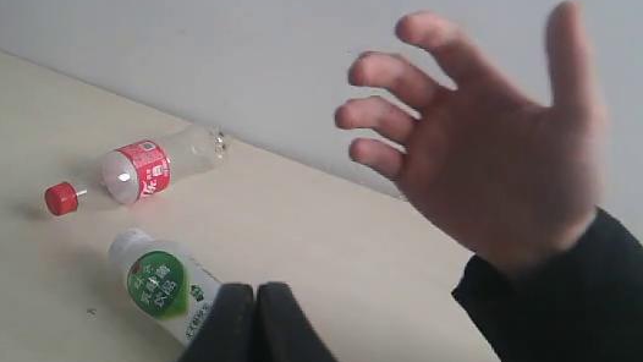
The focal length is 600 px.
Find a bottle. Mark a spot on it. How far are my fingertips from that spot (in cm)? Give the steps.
Where the fingertips would meet: at (248, 319), depth ~ 12.0 cm
Bottle: at (143, 168), depth ~ 63.2 cm
Ahead = object depth - fingertip depth = 63.2 - 12.0 = 51.2 cm
Right of the fingertips ~ -11.3 cm
Down from the fingertips ~ -2.3 cm
Straight-line distance = sqrt(ahead**2 + right**2 + down**2) = sqrt(51.2**2 + (-11.3)**2 + (-2.3)**2) = 52.5 cm
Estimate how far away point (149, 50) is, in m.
0.84
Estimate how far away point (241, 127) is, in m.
0.83
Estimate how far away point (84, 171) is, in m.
0.70
